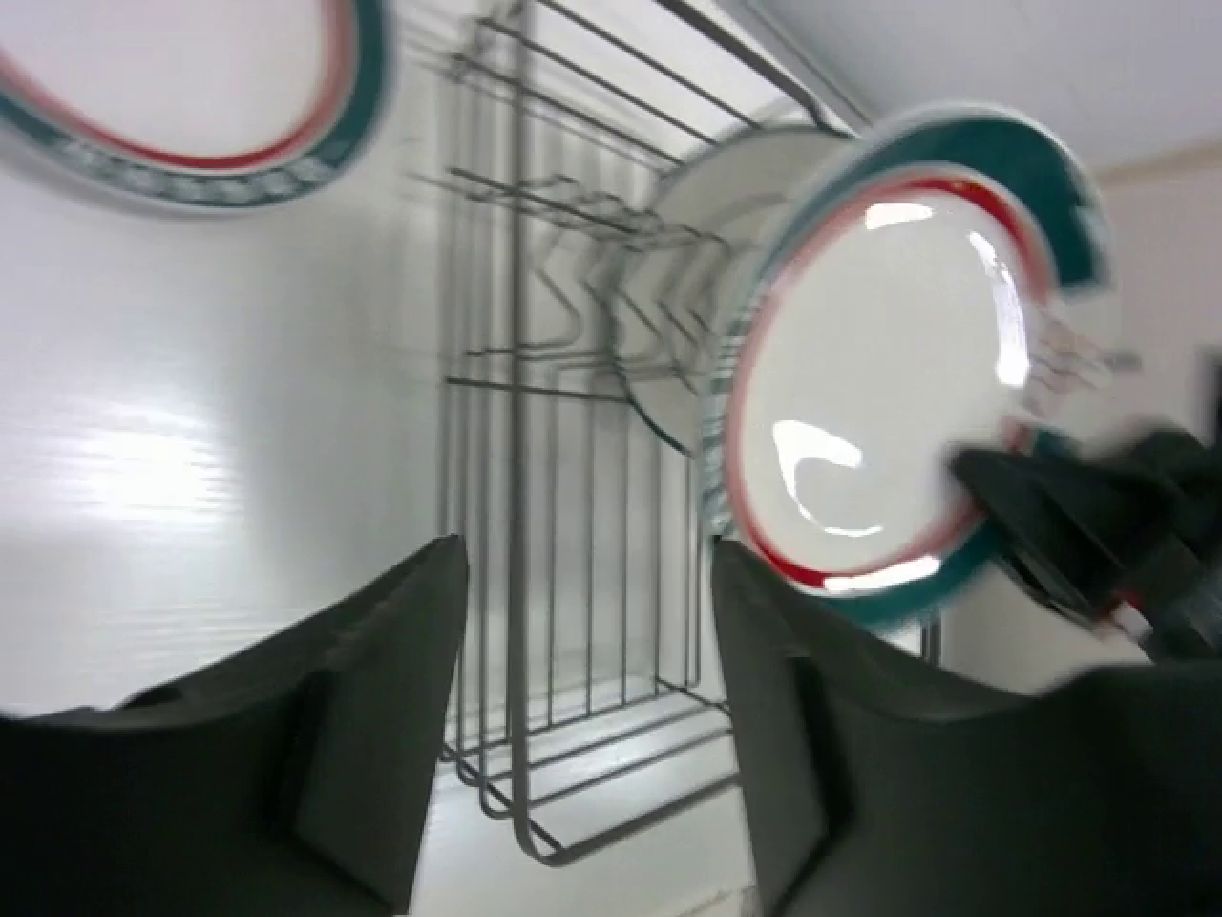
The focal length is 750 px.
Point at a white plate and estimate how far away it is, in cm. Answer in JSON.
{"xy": [673, 285], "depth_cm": 45.7}
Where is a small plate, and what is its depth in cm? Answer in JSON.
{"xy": [927, 310], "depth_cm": 28.8}
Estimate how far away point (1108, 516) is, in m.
0.31
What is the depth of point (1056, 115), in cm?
84.5
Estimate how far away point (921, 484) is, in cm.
30.6
